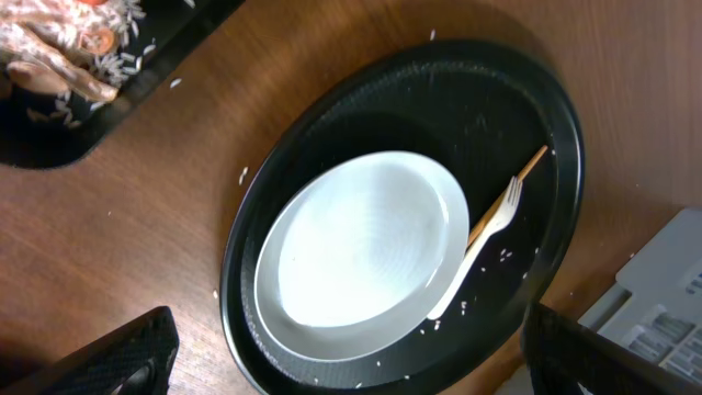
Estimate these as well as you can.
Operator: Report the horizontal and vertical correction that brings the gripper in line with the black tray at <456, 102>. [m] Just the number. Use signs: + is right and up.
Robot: +0.082, +0.017
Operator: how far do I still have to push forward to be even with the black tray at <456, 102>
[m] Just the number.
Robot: 0.211
